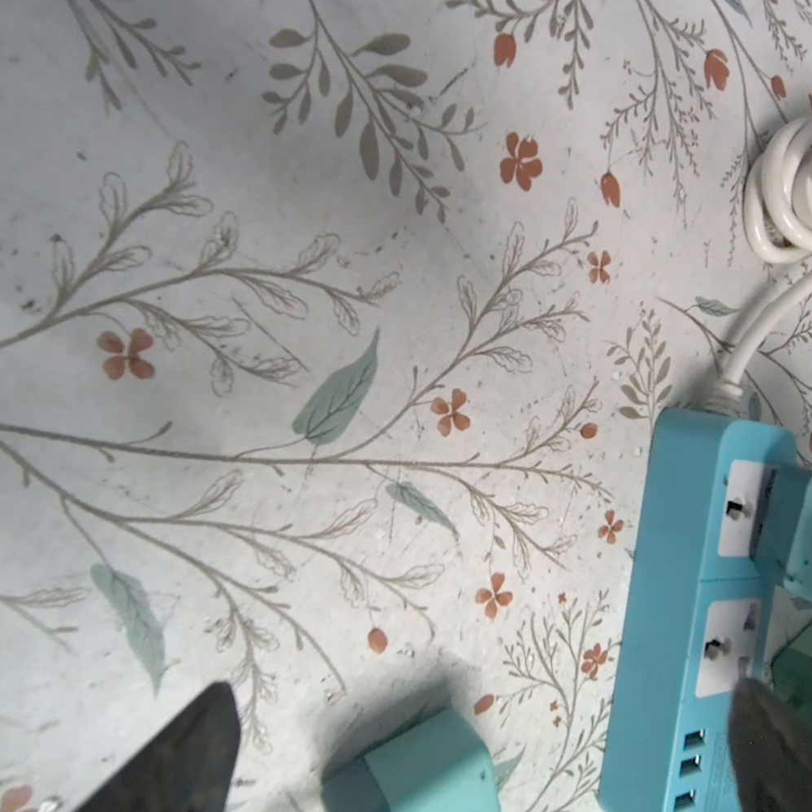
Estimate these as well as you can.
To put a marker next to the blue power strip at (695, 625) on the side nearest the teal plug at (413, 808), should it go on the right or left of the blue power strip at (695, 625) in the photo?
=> Left
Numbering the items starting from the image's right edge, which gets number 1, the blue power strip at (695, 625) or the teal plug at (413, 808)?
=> The blue power strip
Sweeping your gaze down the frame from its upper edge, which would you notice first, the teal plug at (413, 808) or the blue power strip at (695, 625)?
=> The blue power strip
